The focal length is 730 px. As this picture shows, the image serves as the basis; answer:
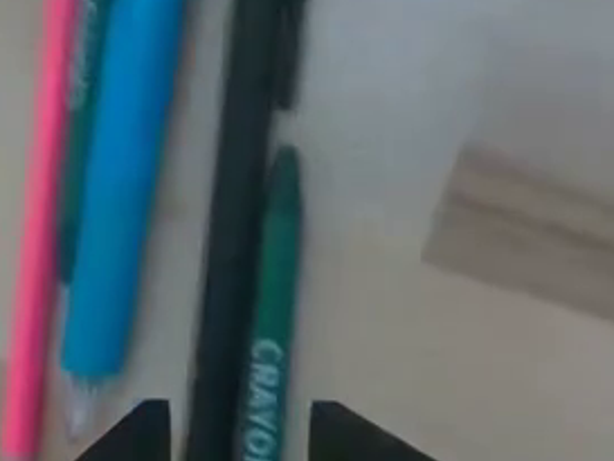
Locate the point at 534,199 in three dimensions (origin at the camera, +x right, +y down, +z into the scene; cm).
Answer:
(3.9, -0.5, 14.1)

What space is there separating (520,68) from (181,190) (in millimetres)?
66

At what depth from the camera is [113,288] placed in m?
0.14

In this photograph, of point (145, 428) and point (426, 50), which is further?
point (426, 50)

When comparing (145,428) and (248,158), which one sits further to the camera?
(248,158)

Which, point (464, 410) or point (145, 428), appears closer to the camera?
point (145, 428)

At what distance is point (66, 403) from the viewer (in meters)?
0.15

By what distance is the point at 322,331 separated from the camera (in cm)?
14.5

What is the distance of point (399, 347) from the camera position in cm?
14.3

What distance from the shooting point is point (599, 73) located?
5.52 inches

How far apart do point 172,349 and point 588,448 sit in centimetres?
7.9

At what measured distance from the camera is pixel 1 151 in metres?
0.15

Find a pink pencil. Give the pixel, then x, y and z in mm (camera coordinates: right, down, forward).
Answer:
(43, 187), at (-55, -9, 148)

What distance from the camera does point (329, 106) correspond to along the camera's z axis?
0.479ft

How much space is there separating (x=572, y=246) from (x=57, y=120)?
0.10m

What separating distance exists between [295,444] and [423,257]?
0.04 metres

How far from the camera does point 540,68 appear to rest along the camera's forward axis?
141 millimetres

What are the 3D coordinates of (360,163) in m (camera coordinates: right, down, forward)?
(0.009, -0.012, 0.145)
